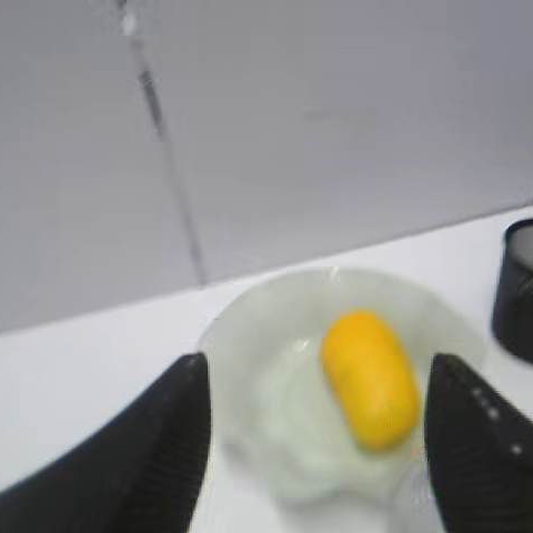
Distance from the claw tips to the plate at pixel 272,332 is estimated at 34.3 cm.
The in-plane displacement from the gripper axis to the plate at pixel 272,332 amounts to 3.2 cm to the left and 15.6 cm down.
